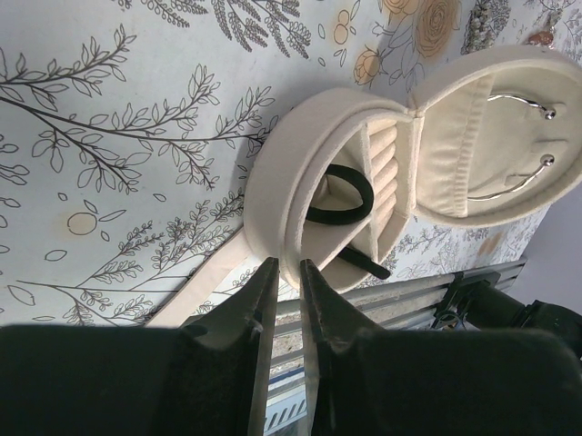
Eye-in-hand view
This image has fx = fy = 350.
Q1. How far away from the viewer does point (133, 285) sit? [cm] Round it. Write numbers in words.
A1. Fifteen centimetres.

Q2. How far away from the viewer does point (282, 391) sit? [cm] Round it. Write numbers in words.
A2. Twenty-seven centimetres.

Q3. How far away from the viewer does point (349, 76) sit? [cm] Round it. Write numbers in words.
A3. Seventeen centimetres.

